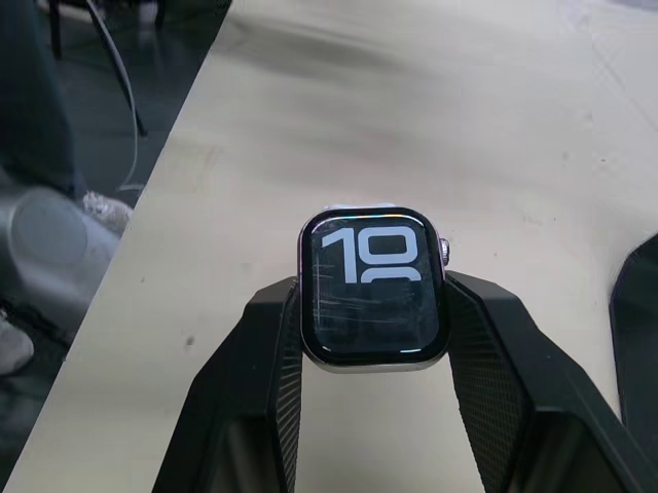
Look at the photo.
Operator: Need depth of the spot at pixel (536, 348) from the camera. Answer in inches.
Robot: 2.5 in.
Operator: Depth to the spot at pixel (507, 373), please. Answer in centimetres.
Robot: 6.2 cm.
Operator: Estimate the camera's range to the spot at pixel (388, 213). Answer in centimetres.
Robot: 10.4 cm.
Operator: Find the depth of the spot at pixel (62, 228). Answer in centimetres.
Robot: 39.7 cm.
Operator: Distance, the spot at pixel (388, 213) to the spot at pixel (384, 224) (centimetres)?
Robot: 0.4 cm.
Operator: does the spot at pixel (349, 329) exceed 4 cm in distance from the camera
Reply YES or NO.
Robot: YES.
